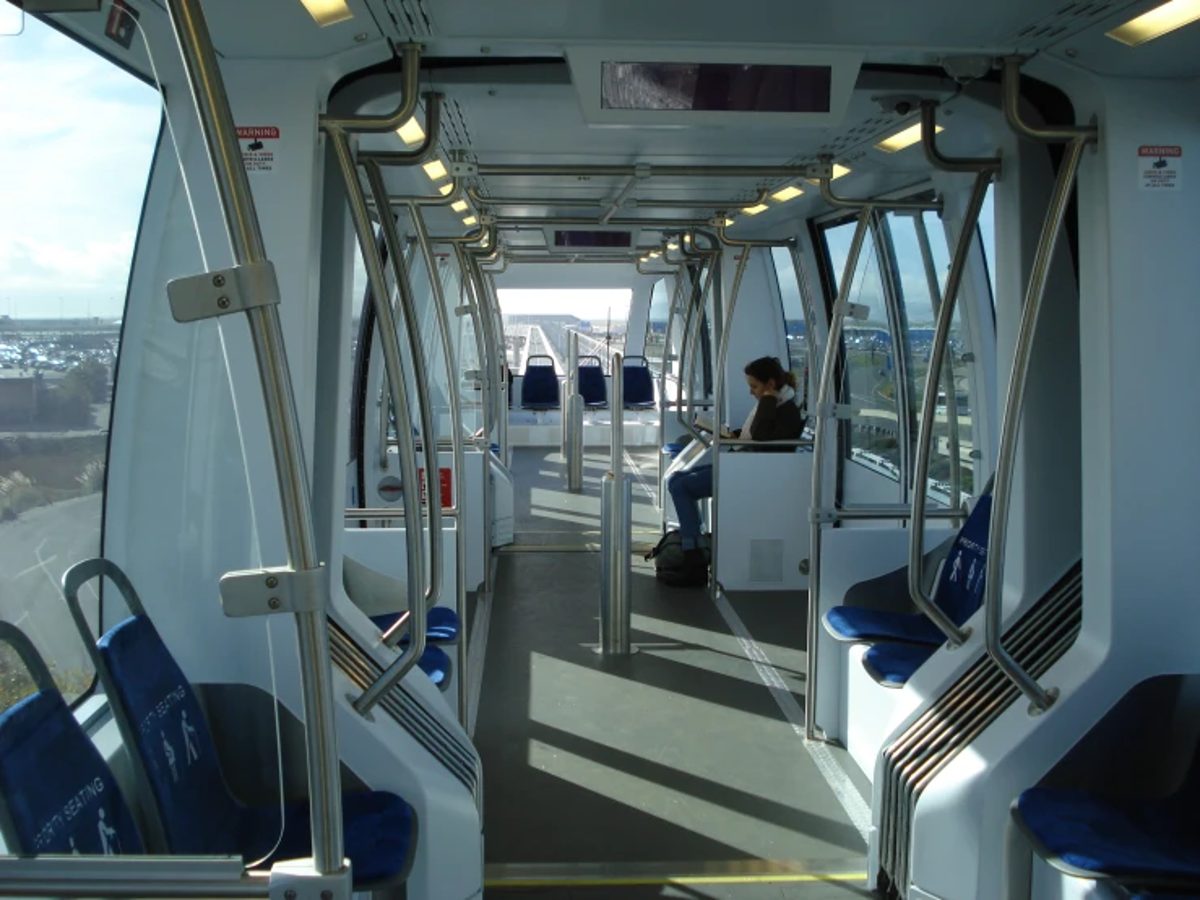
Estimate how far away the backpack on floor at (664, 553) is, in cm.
673.8
